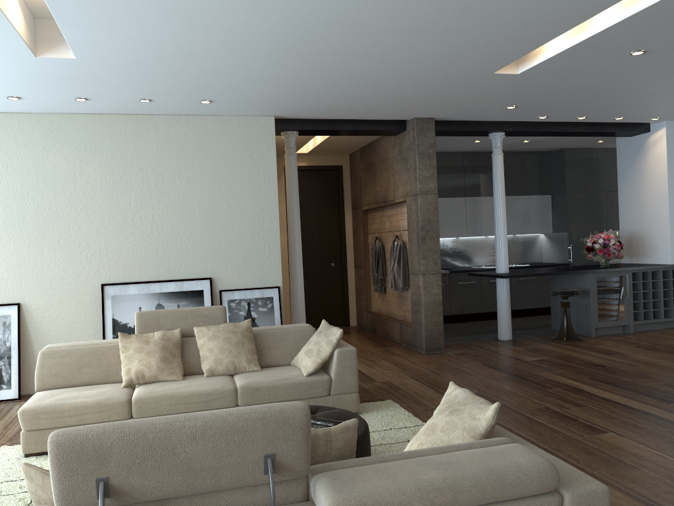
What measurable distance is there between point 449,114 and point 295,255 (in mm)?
2608

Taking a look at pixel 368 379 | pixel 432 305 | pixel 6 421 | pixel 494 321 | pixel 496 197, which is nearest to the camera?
pixel 6 421

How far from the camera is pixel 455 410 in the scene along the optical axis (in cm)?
260

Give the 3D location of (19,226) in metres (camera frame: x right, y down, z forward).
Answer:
(-3.36, -0.28, 6.18)

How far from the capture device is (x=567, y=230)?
10.6 m

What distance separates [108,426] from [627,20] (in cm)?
439

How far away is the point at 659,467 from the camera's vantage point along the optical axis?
3575mm

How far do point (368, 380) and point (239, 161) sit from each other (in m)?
2.88

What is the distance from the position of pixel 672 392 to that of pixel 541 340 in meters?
2.80

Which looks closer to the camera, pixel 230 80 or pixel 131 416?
pixel 131 416

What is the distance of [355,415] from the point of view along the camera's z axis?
3.75 meters

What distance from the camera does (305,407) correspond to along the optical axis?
6.26 feet

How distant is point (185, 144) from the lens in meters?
6.62

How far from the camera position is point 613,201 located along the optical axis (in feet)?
35.5

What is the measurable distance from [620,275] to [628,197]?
1.59 metres

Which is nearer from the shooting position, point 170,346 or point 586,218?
point 170,346

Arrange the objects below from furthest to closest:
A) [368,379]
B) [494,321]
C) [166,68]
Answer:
[494,321] > [368,379] > [166,68]

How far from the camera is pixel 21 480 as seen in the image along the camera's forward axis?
3.78 meters

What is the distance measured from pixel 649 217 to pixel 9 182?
8529 mm

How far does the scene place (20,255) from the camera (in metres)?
6.18

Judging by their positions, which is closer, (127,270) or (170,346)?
(170,346)

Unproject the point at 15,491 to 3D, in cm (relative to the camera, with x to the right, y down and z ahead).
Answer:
(-200, 148, 362)

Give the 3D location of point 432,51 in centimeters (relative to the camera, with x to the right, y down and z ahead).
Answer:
(78, -165, 478)
